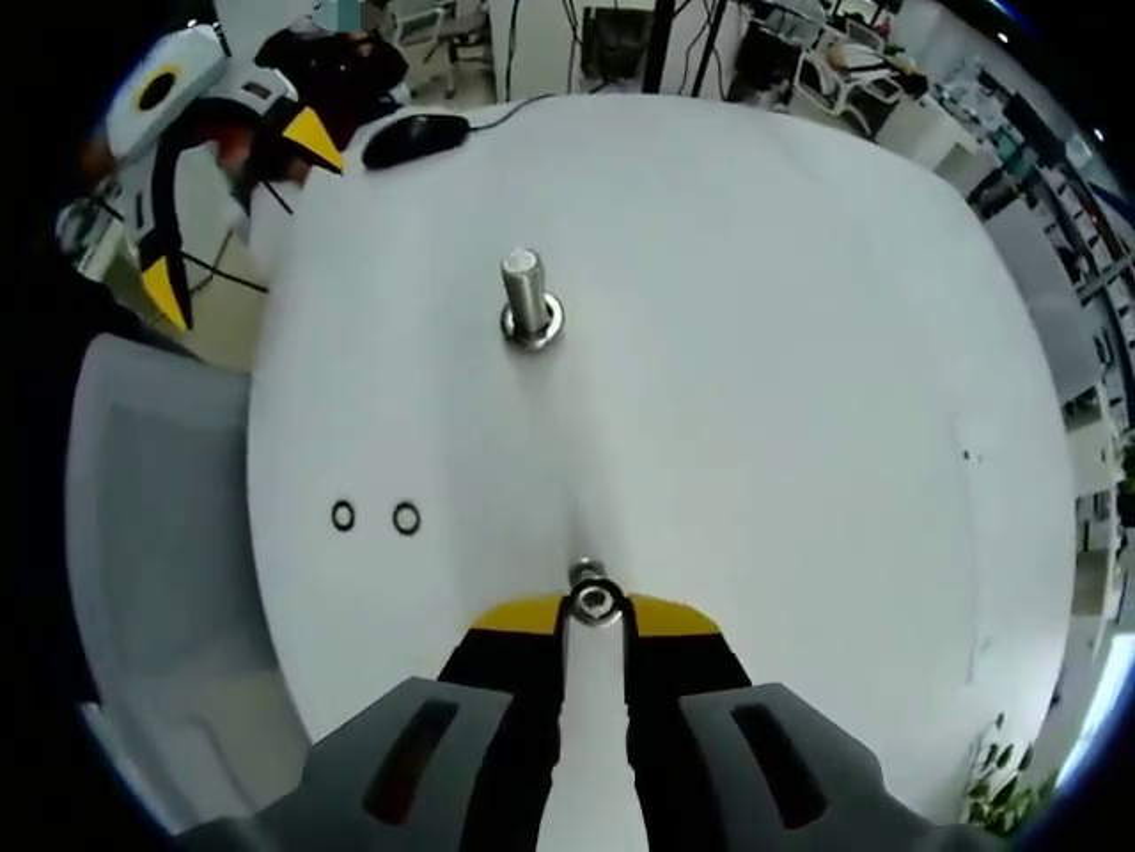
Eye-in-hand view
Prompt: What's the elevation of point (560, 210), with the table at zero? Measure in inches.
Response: 0.0

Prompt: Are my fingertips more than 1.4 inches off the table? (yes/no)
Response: yes

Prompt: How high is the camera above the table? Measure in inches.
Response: 7.9

